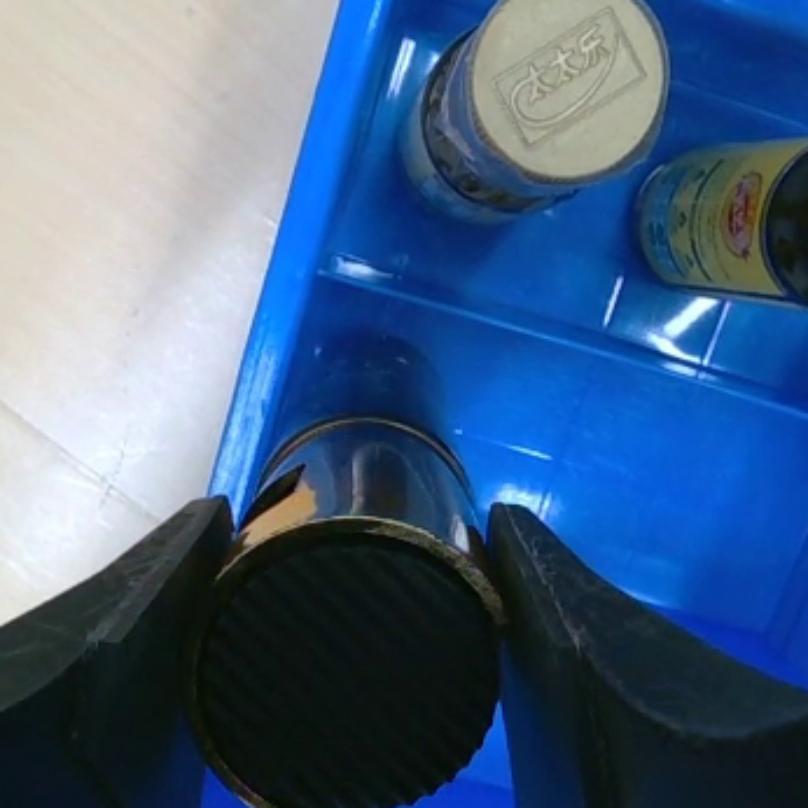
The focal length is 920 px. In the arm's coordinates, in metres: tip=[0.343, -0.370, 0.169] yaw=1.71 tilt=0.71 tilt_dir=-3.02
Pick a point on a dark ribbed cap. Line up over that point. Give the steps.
Dark ribbed cap: at (342, 676)
Spot straight below the gripper: (360, 516)
Gap right in the image ≈ -0.001 m
Gap up in the image ≈ -0.010 m
Image right, in the arm's axes = (cos(yaw), sin(yaw)) = (cos(1.71), sin(1.71)) = (-0.139, 0.990)
Image up, in the arm's axes = (-sin(yaw), cos(yaw)) = (-0.990, -0.139)
Move = gap right × image right + gap up × image up = -0.001 × (-0.139, 0.990) + (-0.010) × (-0.990, -0.139) = (0.010, 0.000) m
Goal = tip + move = (0.343, -0.370) + (0.010, 0.000) = (0.353, -0.370) m
Distance to move = √(0.010² + 0.000²) = 0.010 m
Lined up to begin with (within 0.02 m)? 0.010 < 0.02, so yes
